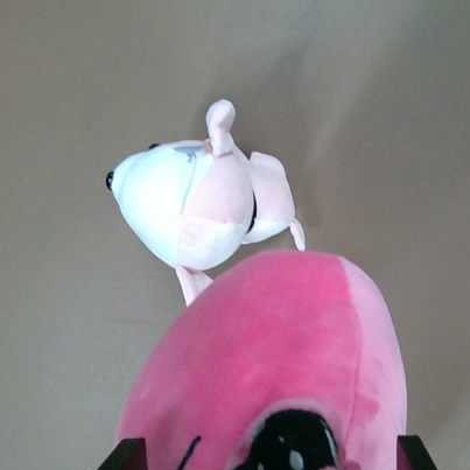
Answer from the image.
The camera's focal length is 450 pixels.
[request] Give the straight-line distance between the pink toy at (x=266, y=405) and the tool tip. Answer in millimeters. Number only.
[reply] 30
